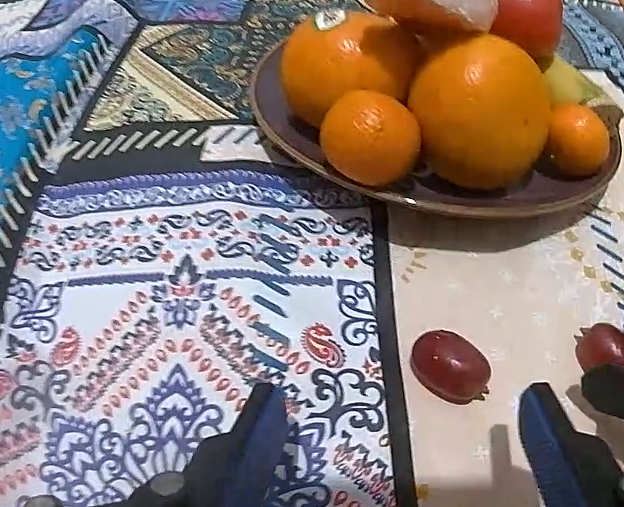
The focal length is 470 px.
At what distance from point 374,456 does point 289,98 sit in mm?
146

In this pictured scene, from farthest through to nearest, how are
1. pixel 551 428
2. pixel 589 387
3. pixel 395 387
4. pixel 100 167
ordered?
1. pixel 100 167
2. pixel 395 387
3. pixel 589 387
4. pixel 551 428

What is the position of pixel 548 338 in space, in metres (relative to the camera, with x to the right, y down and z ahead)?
(0.088, 0.032, 0.157)

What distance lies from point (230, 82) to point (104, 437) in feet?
0.641

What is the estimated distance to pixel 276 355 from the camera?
0.530 feet

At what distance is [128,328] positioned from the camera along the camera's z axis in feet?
0.564

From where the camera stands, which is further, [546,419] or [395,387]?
[395,387]

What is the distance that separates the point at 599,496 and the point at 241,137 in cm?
20.5

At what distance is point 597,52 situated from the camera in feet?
0.903

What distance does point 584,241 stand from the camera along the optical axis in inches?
7.09

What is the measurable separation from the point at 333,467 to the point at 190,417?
52mm

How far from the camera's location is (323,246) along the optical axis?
18.8 centimetres

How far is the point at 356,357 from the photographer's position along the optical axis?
6.33 inches

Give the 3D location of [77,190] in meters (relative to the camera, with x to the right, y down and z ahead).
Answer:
(-0.118, -0.031, 0.211)

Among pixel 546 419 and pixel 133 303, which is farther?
pixel 133 303

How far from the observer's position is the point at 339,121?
15.9 centimetres

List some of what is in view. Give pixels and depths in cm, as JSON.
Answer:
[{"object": "patchwork blue cloth", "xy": [161, 269], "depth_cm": 18.2}]

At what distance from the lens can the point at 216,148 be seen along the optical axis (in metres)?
0.217
